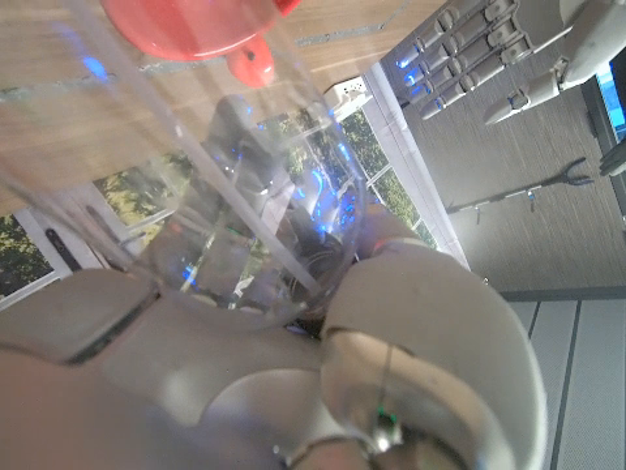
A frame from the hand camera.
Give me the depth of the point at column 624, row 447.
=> 44.0 inches.
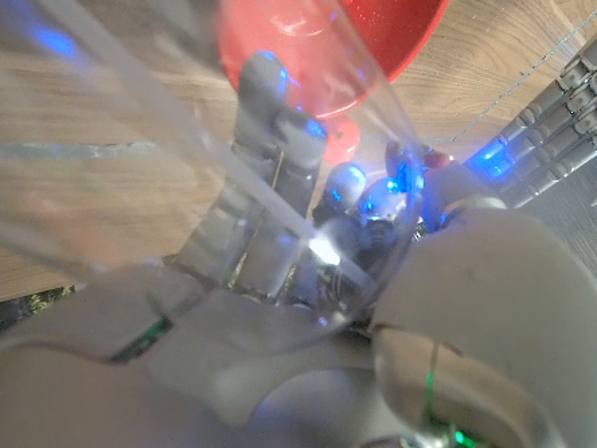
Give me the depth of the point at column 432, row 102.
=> 17.0 inches.
